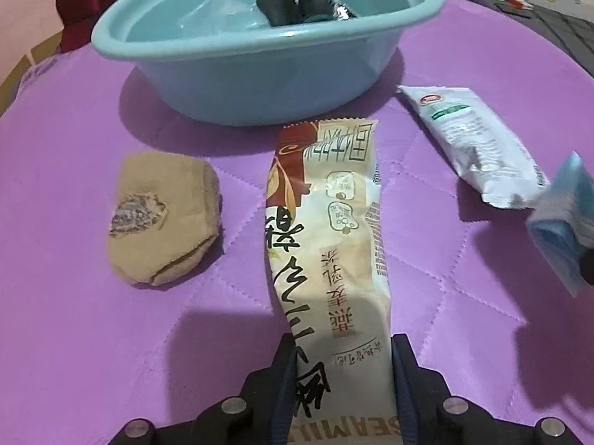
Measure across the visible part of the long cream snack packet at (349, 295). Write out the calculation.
True size ≈ 4.1 cm
Edges: (277, 301), (389, 293)
Apparent size = √((389 - 277)² + (301 - 293)²) = 112 px
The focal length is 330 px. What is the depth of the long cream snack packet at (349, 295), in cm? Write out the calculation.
Distance from the camera = focal length · true size / apparent size = 330 · 4.1 / 112 = 12.1 cm
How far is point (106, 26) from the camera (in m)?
0.148
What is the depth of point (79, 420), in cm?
12.2
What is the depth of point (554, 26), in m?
0.874
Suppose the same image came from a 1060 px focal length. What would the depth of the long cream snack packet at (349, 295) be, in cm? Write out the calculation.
Distance from the camera = focal length · true size / apparent size = 1060 · 4.1 / 112 = 38.8 cm
